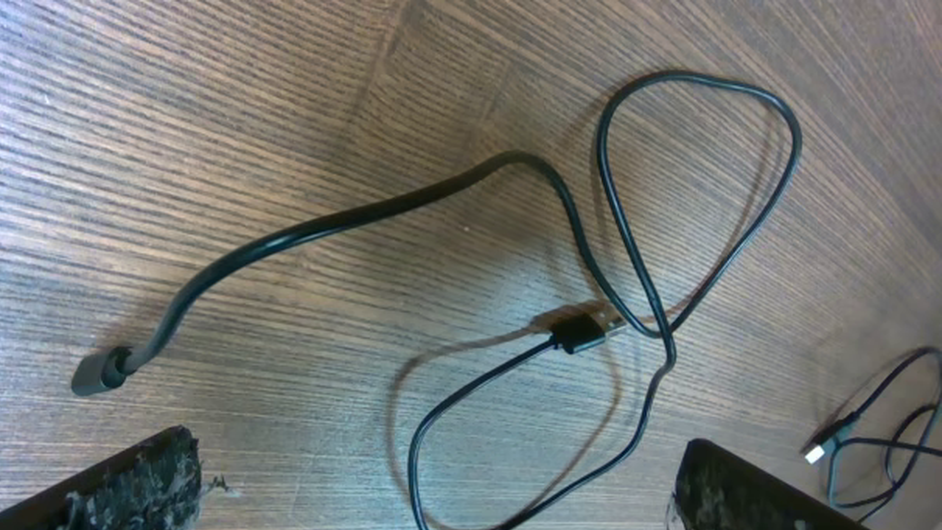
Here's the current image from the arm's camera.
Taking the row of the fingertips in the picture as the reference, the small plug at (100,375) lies above it.
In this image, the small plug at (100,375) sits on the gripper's left.
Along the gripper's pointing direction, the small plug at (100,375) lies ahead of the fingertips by 0.041 m.
